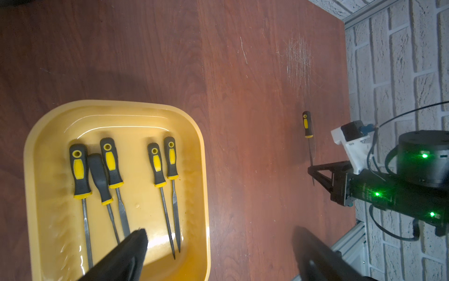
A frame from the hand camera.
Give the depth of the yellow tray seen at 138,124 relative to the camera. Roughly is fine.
9 inches
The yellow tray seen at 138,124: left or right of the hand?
left
